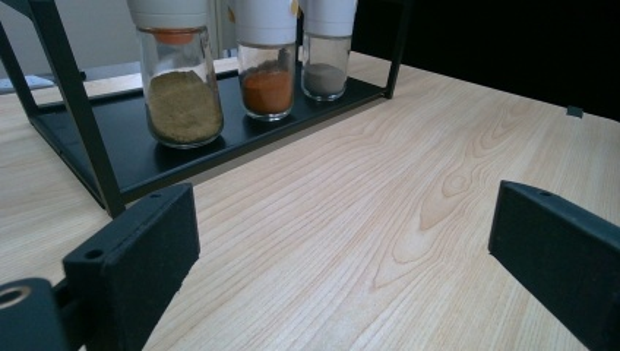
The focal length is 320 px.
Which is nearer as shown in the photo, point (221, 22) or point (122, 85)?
point (122, 85)

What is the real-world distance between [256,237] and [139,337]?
161 millimetres

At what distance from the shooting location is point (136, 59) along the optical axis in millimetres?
1483

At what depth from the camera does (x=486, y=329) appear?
18.2 centimetres

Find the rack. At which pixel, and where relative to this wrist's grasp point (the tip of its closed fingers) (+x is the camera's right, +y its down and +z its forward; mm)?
(88, 157), offset (-149, -19, 84)

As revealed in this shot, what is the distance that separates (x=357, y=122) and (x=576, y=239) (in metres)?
0.348

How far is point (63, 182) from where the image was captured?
0.865 feet

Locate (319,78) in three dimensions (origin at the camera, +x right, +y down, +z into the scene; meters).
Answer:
(0.012, -0.127, 0.412)

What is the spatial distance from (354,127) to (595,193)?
25.5 cm

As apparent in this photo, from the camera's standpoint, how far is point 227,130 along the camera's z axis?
0.340 m

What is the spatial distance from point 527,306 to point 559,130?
35.5cm

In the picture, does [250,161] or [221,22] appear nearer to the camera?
[250,161]

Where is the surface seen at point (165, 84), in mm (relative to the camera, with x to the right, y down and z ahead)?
(-119, -76, 261)

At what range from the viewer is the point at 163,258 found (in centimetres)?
7.4

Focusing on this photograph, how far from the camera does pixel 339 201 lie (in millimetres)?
269

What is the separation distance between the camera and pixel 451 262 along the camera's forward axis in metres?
0.222

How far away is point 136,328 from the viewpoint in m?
0.064

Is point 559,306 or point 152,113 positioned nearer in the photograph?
point 559,306
